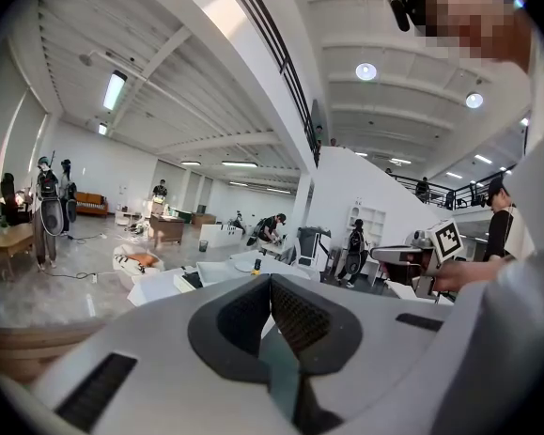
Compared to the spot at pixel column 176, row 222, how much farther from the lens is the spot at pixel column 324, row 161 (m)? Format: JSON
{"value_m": 0.84}
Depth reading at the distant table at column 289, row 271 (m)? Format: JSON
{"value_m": 1.28}
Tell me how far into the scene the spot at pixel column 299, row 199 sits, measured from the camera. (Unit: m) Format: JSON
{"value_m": 3.48}
